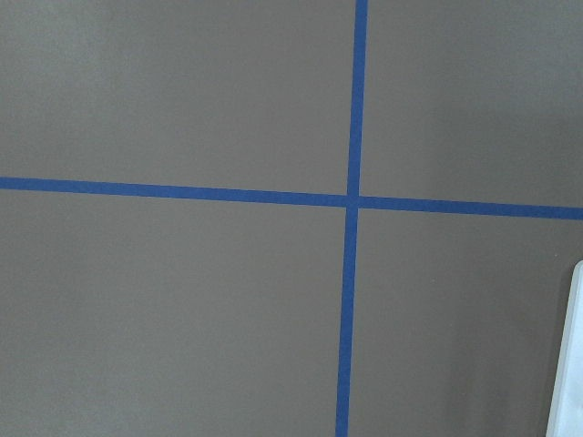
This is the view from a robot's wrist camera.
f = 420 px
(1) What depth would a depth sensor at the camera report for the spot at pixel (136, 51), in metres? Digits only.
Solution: 0.356
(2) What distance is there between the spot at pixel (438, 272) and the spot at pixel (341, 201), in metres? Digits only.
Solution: 0.098
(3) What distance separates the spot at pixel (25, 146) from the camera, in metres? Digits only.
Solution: 0.354
